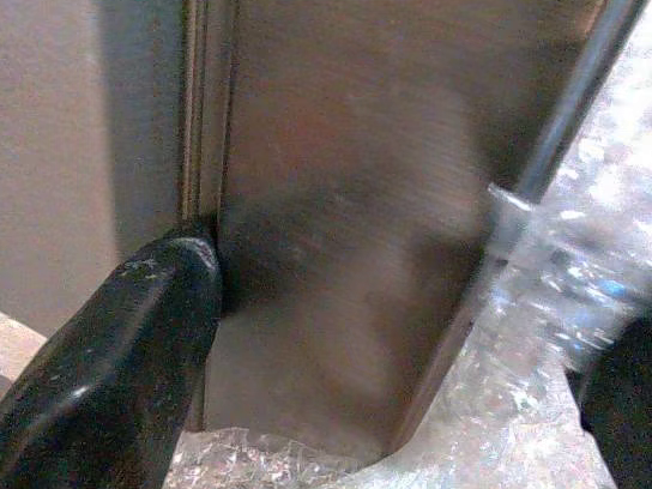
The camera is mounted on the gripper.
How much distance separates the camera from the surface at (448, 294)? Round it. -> 8 cm
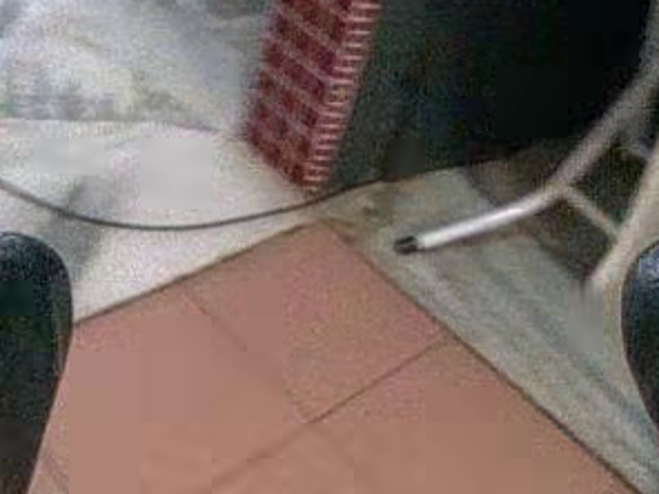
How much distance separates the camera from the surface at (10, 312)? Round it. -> 8 cm
